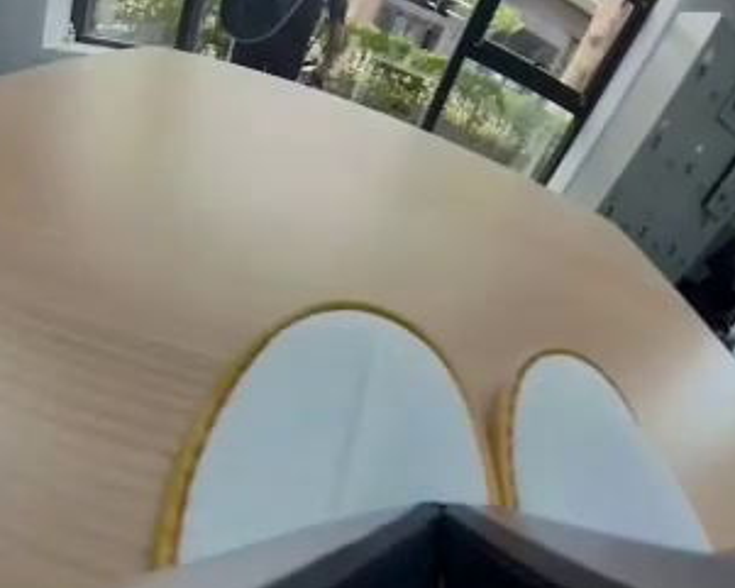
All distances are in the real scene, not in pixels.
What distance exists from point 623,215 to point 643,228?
16.5 centimetres

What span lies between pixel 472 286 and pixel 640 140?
1.94m

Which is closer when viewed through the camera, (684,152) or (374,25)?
(684,152)

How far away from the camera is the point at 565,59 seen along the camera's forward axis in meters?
1.86

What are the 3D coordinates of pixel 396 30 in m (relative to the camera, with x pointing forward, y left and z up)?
(1.920, -0.129, 1.557)

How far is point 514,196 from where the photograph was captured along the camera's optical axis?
1.613 feet

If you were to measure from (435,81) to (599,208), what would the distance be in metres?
1.23

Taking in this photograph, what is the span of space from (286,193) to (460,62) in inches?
86.33

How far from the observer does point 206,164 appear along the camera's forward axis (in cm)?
26.4

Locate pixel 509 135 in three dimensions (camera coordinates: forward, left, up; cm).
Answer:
(219.9, -90.1, 106.1)

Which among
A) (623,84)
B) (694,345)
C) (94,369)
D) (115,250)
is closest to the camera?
(94,369)

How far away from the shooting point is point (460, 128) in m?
2.21

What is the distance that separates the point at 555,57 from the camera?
6.116 ft

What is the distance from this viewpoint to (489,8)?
68.32 inches

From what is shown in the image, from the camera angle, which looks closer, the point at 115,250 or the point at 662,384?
the point at 115,250

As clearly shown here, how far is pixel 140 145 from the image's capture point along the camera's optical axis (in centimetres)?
26.1

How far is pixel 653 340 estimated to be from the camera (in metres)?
0.28

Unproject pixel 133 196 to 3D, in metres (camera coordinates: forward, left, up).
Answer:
(0.206, 0.142, 0.060)

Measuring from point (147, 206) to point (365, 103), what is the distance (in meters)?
2.31

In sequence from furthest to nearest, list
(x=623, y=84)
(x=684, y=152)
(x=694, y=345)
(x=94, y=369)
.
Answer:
(x=623, y=84)
(x=684, y=152)
(x=694, y=345)
(x=94, y=369)

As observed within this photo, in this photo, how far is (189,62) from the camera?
1.761 feet

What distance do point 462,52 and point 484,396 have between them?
2.33 metres
